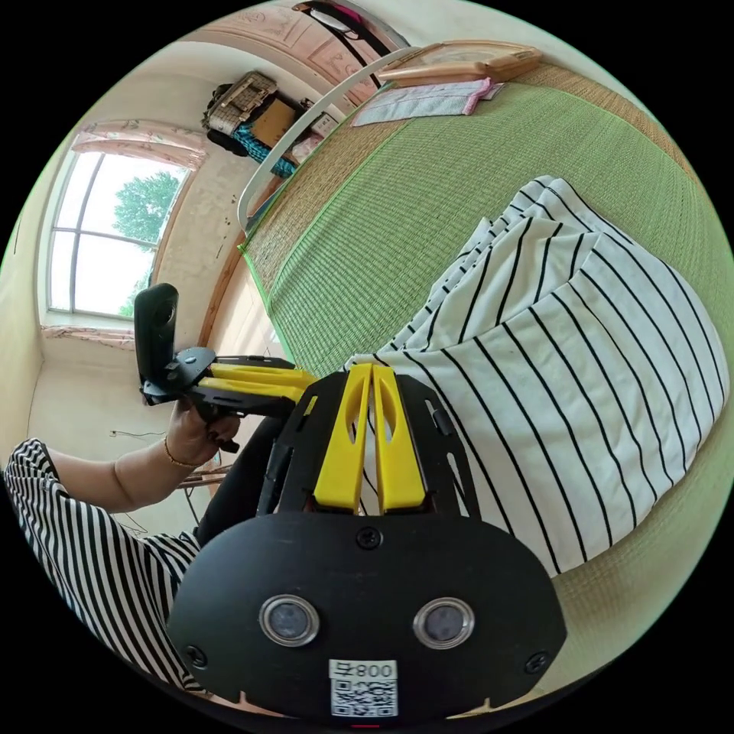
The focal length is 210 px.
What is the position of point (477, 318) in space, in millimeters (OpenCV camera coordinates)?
(93, -48, 171)

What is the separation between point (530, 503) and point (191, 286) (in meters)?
3.50

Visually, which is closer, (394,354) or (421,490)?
(421,490)

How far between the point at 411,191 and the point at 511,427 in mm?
331

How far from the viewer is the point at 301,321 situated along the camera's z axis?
1.148ft

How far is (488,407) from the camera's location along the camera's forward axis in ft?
0.55

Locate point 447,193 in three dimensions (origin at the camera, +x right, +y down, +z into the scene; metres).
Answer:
(0.102, -0.238, 0.214)

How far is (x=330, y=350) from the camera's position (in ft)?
0.98

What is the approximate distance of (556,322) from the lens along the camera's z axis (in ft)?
0.45

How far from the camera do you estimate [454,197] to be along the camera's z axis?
209mm

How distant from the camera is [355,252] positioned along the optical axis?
0.30m

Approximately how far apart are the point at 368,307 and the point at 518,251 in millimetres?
185

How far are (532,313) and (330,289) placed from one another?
274 millimetres

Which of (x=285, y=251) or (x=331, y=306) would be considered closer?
(x=331, y=306)

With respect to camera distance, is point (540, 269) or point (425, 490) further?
point (540, 269)

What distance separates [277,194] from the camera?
1.612 feet

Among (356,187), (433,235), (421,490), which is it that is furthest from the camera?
(356,187)

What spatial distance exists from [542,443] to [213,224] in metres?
3.21

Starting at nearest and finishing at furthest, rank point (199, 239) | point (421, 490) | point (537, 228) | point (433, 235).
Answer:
point (421, 490) → point (537, 228) → point (433, 235) → point (199, 239)

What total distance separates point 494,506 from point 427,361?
14.9 centimetres

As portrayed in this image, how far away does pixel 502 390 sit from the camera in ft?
0.53

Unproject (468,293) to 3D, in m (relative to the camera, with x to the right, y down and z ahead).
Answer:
(0.088, -0.072, 0.174)

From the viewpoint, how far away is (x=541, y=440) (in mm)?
138
